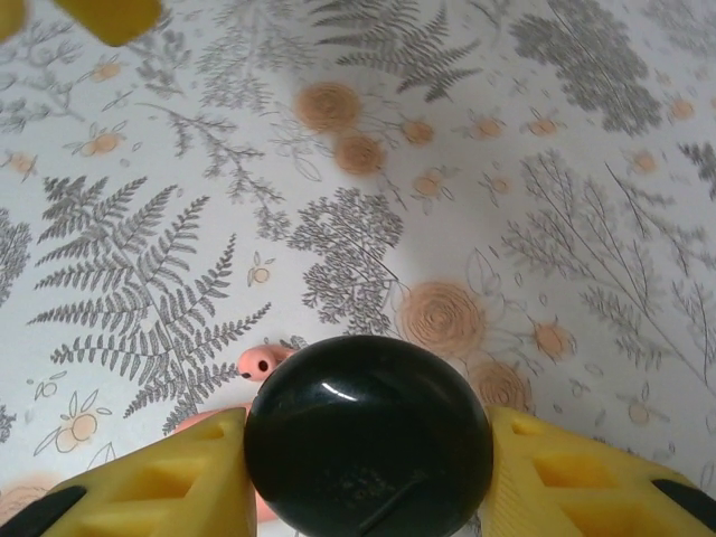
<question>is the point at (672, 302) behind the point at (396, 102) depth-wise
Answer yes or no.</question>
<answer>No.</answer>
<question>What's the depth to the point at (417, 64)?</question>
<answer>11.2 inches.</answer>
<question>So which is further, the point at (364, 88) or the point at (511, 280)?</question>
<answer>The point at (364, 88).</answer>
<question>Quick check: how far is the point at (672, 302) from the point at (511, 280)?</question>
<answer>3.3 inches.</answer>
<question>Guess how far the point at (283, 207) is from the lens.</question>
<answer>9.3 inches.</answer>
